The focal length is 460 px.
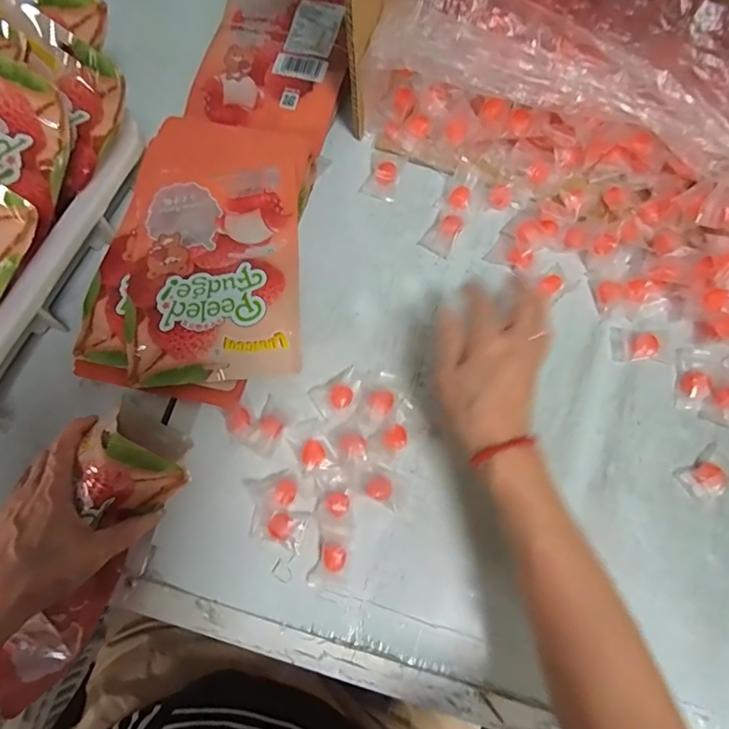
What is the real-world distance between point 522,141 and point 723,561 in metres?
0.418

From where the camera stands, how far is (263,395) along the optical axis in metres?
0.419

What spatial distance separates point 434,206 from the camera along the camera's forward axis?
48.7 cm

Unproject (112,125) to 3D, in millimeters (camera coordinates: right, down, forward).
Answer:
(-217, -205, 406)

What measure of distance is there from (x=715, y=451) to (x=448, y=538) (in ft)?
0.803

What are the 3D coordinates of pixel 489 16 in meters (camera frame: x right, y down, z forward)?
(0.103, -0.285, 0.397)

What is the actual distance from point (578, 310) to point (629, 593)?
9.83 inches

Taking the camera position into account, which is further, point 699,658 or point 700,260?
point 700,260

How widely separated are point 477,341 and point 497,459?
0.090 m

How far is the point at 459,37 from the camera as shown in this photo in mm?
383

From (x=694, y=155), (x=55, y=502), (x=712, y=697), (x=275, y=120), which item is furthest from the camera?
(x=275, y=120)

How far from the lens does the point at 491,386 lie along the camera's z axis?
13.06 inches

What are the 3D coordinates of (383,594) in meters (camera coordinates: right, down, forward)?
(0.015, 0.189, 0.370)

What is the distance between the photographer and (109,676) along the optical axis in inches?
17.15

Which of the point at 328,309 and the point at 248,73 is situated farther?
the point at 248,73

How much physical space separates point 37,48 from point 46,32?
20mm

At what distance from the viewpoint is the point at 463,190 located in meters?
0.469

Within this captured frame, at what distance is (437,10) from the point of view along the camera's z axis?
0.384m

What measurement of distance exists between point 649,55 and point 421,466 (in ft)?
1.176

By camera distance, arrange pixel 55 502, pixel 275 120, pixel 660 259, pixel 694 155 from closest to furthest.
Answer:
1. pixel 55 502
2. pixel 694 155
3. pixel 660 259
4. pixel 275 120

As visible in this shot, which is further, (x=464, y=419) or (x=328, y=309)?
(x=328, y=309)

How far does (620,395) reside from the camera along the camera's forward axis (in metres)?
0.421

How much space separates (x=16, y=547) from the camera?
0.294 meters
